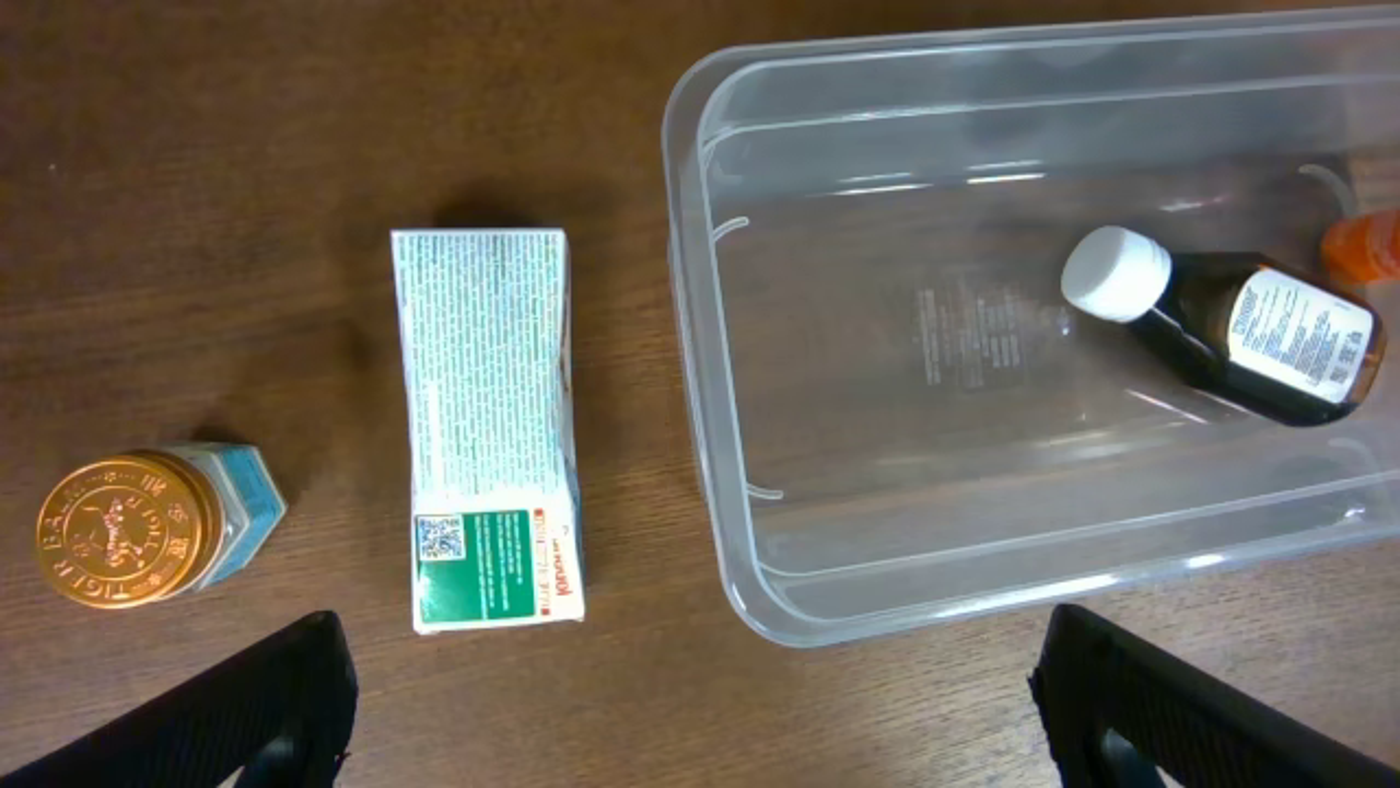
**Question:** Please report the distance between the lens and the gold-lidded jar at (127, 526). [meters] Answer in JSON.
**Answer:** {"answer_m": 0.175}

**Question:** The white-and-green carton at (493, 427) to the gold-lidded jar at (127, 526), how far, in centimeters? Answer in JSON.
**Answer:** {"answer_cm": 9.2}

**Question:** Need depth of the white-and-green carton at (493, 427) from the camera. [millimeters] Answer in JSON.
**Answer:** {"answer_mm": 210}

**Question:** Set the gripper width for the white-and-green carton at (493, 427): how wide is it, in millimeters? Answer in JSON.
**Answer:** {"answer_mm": 47}

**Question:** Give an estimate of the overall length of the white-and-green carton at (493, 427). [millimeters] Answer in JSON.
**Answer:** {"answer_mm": 118}

